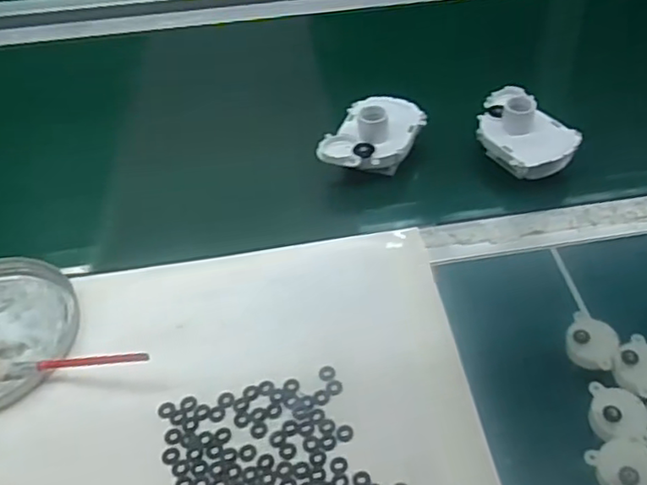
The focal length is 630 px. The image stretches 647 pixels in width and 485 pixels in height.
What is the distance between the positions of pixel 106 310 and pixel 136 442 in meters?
0.11

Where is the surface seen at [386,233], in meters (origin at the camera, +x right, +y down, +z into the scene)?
(0.053, -0.008, 0.511)

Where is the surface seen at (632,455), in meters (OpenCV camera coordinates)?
(0.172, 0.119, 0.340)

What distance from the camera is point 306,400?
41.6 cm

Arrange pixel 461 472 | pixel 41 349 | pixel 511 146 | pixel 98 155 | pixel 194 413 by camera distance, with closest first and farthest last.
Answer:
pixel 461 472
pixel 194 413
pixel 41 349
pixel 511 146
pixel 98 155

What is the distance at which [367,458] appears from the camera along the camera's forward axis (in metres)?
0.39

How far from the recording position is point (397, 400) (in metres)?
0.41

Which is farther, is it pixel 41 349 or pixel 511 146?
pixel 511 146

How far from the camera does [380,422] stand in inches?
15.76

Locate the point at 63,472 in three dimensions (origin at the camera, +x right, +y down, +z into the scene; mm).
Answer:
(-155, 139, 403)

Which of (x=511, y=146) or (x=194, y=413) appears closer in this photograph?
(x=194, y=413)

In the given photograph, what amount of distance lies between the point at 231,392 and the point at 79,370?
10.7cm

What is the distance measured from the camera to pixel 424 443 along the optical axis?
387 mm

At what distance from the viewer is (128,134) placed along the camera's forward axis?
642mm

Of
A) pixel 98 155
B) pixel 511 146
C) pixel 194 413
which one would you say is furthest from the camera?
pixel 98 155

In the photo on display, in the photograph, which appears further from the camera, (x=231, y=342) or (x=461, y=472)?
(x=231, y=342)

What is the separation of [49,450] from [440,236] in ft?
1.01

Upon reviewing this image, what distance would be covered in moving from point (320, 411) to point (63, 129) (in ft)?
1.51

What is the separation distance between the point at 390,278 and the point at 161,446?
19.3cm

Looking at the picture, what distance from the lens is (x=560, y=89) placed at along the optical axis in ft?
3.03

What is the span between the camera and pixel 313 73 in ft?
2.34

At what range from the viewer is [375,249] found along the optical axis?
1.632ft

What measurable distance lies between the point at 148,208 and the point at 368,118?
0.21 m
